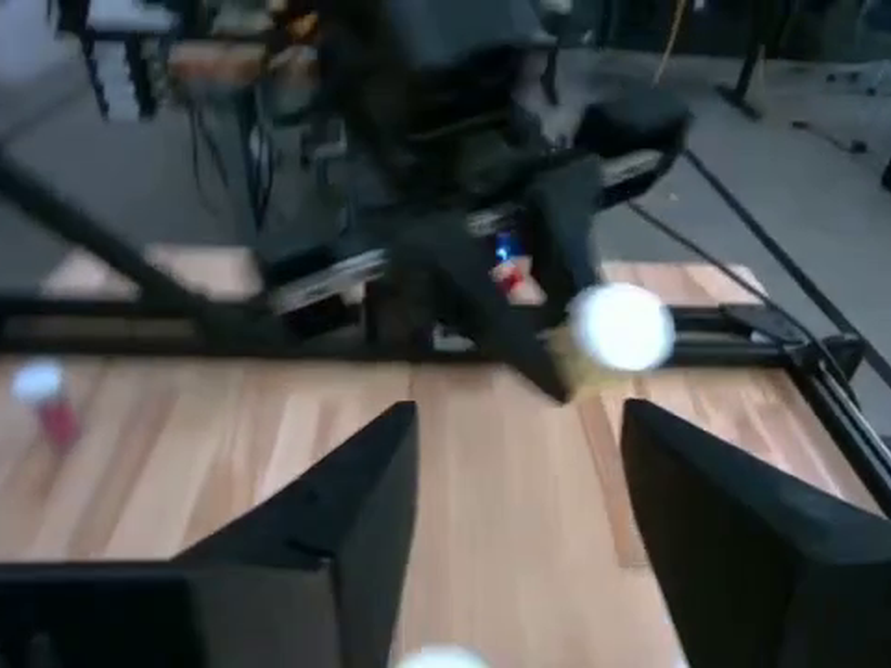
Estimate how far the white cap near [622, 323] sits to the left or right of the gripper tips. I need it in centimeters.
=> right 3.0cm
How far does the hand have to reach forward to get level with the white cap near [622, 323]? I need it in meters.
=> 0.061m
